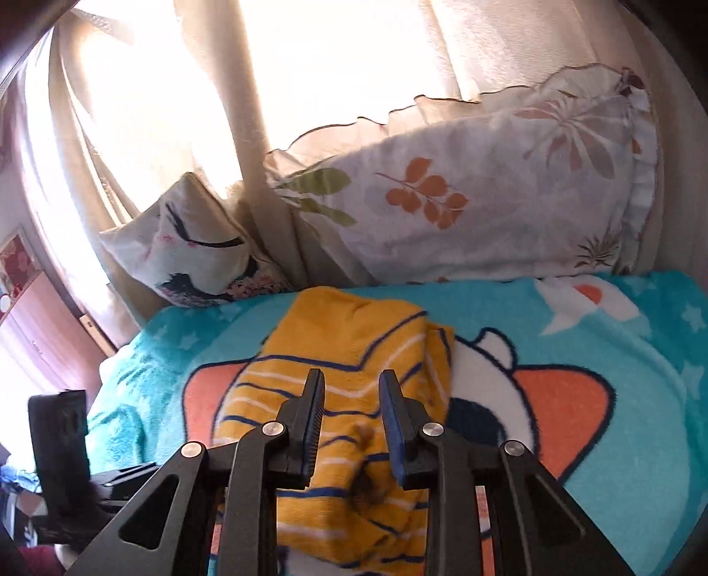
What's the straight distance from point 253,295 over to point 363,141 in m?
about 0.334 metres
Out of point 460,171 and point 148,233, which is closer in?
point 460,171
I'd like to know the distance between point 271,277 and point 521,352. Measure in m.
about 0.410 metres
Given point 269,378 and point 253,295, return the one farther from the camera.
point 253,295
Which one is less deep in the scene, point 271,277 or point 521,352?
point 521,352
Find the depth of point 363,141. Measure in m.
about 0.259 metres
